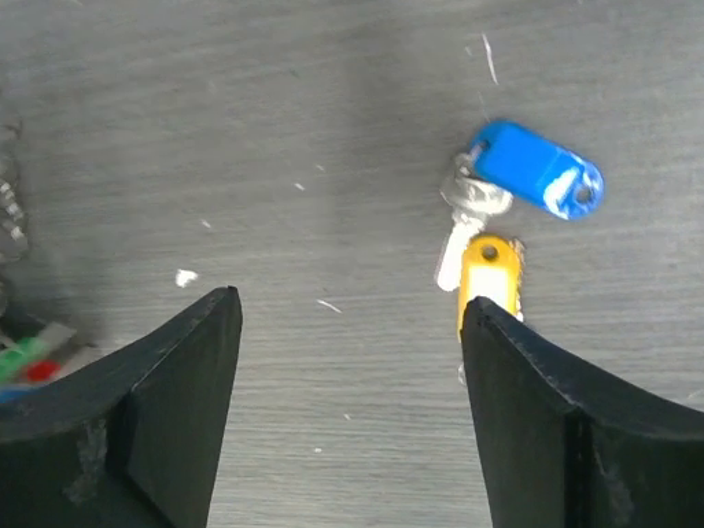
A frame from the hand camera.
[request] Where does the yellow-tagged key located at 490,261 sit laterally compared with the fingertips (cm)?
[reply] With respect to the gripper tips, the lateral displacement of the yellow-tagged key located at 490,261 is 5.1 cm to the right.
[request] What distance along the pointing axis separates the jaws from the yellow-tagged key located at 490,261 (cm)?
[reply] The fingertips would draw level with the yellow-tagged key located at 490,261 after a forward move of 5.0 cm.
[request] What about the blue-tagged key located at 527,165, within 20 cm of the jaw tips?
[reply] yes
